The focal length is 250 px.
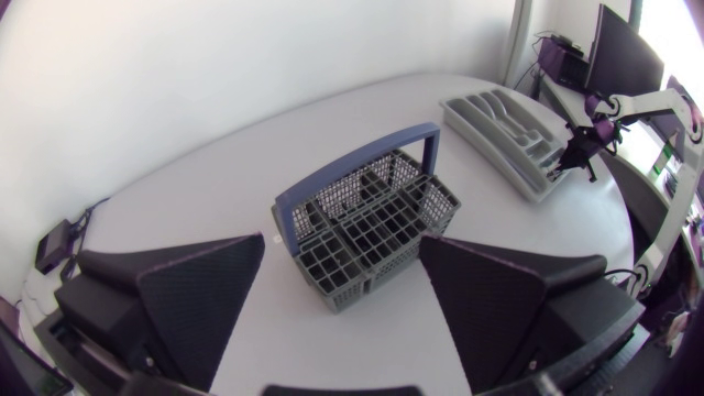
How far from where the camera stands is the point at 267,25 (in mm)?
521

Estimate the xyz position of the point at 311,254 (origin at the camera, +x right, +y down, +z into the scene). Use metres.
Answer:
(-0.035, 0.087, 0.280)

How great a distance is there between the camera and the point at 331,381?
0.265m

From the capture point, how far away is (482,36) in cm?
88.6

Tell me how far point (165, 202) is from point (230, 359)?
399 mm

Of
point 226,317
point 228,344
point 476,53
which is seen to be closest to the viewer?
point 226,317

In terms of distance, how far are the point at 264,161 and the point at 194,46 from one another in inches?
13.42

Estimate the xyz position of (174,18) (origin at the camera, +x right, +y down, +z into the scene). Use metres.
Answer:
(-0.382, -0.369, 0.384)

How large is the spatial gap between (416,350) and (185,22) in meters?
0.778

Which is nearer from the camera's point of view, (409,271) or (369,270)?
(369,270)

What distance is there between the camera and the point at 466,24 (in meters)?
0.802

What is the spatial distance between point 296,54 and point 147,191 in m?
0.553

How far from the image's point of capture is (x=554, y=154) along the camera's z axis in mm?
490

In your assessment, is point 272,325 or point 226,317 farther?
point 272,325

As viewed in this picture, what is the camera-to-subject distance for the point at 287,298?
0.355m

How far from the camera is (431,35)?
0.770 meters

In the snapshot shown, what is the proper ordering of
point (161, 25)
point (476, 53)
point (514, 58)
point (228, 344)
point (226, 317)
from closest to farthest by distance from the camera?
1. point (226, 317)
2. point (228, 344)
3. point (161, 25)
4. point (514, 58)
5. point (476, 53)

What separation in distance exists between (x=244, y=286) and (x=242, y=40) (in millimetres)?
614

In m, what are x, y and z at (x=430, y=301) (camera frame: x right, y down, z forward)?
(0.138, 0.190, 0.336)

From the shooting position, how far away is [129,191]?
0.527 m

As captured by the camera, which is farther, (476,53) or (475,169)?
(476,53)

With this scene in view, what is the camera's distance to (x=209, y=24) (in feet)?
1.458

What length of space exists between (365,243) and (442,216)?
107 millimetres
